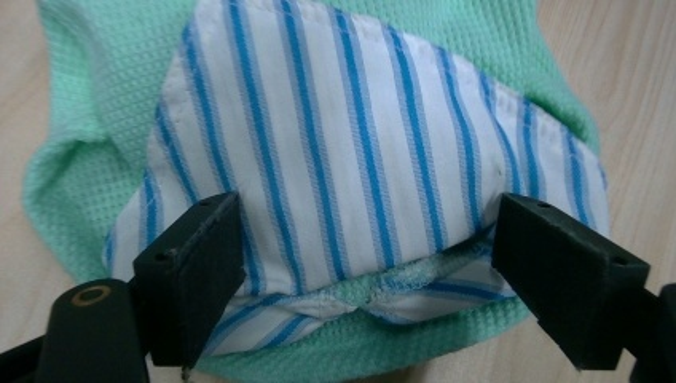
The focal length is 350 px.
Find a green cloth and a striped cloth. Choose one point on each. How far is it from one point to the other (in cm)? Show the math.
Green cloth: pixel (113, 35), depth ≈ 9.8 cm
Striped cloth: pixel (369, 142), depth ≈ 9.2 cm
Gap in the image plane ≈ 7.9 cm
Depth gap = 9.8 − 9.2 = 0.6 cm
Straight-line distance = √(gap in the image plane² + depth gap²) = √(7.9² + 0.6²) = 7.9 cm
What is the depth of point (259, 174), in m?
0.094
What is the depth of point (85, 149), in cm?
10.0
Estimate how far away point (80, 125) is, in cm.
9.9
